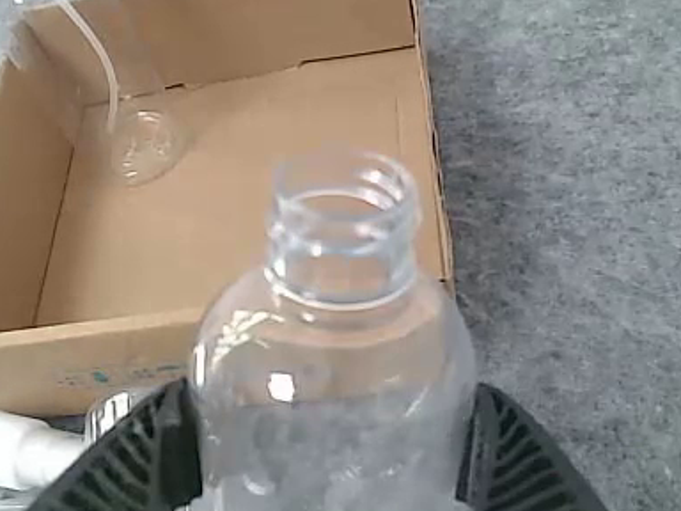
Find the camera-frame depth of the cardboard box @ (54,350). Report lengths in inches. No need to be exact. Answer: about 12 inches
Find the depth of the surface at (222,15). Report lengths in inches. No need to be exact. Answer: about 16 inches
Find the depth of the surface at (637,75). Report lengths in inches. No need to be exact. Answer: about 16 inches
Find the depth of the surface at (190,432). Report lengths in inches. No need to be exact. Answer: about 5 inches
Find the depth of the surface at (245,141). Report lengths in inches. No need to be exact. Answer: about 16 inches
